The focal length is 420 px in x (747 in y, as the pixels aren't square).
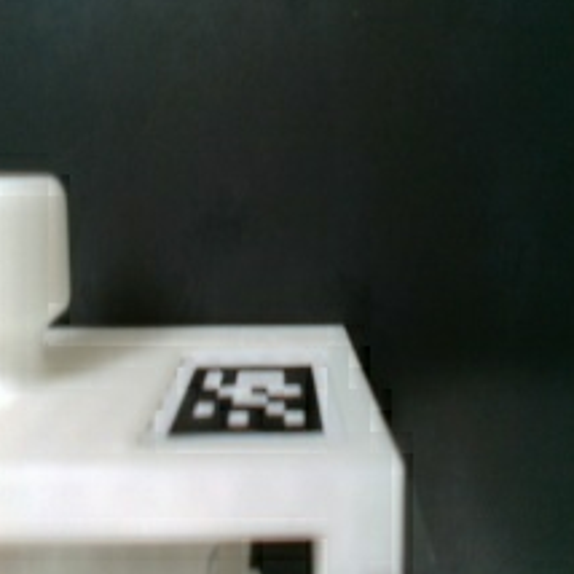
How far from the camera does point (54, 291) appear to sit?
72 millimetres

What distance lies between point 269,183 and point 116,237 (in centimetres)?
3.2

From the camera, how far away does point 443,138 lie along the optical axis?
0.083 metres

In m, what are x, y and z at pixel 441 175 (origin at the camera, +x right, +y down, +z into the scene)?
(0.031, -0.012, 0.084)

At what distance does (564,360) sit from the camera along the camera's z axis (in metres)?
0.087

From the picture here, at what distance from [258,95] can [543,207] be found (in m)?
0.058

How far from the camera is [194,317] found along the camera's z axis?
0.089m

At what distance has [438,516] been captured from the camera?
92mm

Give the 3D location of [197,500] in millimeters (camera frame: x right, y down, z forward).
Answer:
(-11, 14, 51)

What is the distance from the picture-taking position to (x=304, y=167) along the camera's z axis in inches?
3.32

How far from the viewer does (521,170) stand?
3.28 inches

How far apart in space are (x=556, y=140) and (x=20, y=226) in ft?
0.316

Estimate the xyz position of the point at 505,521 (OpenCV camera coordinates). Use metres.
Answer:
(0.047, 0.028, 0.092)

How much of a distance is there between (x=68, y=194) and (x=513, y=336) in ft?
0.303

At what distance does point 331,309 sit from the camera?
88 millimetres

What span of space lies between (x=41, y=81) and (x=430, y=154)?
77mm

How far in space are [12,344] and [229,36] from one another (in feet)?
0.158

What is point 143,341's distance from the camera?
8.8cm
